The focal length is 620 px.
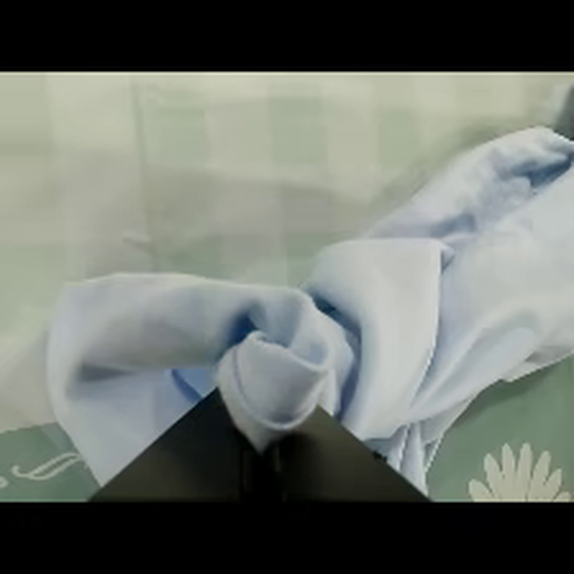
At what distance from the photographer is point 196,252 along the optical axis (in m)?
0.31

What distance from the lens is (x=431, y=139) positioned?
0.40 metres

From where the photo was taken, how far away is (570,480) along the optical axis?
44.1cm

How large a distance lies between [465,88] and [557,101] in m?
0.11

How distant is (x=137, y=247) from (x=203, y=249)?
0.04 meters

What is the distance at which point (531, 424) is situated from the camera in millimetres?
425

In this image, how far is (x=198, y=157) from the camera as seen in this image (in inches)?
12.29

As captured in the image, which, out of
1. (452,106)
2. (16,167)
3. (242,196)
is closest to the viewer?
(16,167)

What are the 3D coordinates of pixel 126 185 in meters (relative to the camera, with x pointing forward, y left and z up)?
(0.291, 0.066, 0.053)

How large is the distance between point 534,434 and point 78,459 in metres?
0.31

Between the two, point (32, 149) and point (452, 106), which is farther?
point (452, 106)

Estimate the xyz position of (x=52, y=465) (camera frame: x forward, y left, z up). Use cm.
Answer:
(25.8, 9.0, -7.1)

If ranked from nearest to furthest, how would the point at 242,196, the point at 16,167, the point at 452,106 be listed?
the point at 16,167 < the point at 242,196 < the point at 452,106

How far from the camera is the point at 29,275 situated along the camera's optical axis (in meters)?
0.26

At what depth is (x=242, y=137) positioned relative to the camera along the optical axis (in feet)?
1.07

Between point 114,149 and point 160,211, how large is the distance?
0.04m

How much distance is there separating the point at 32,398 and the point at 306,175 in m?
0.19

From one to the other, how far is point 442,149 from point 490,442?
0.638ft

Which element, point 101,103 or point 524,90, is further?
point 524,90

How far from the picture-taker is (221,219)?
1.034 feet

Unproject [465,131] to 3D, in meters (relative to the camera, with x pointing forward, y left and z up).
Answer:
(0.421, -0.135, 0.113)

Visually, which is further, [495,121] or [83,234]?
[495,121]

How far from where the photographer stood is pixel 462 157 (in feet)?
1.36
